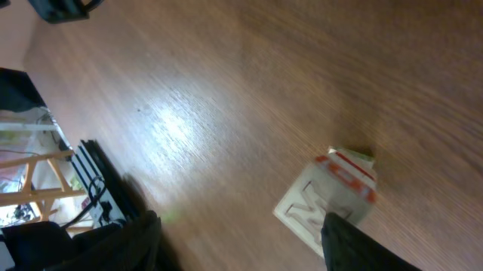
**Question:** Along the viewing direction, how far away is the pale wooden block?
A) 0.9 inches B) 1.9 inches C) 0.4 inches D) 4.1 inches
**Answer:** D

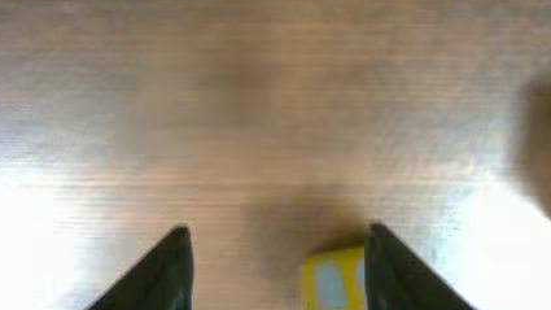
**Question:** Along the viewing direction, how far away is the yellow-and-blue block at pixel (335, 286)?
A) 2.3 inches B) 23.2 inches C) 10.7 inches D) 4.9 inches
**Answer:** D

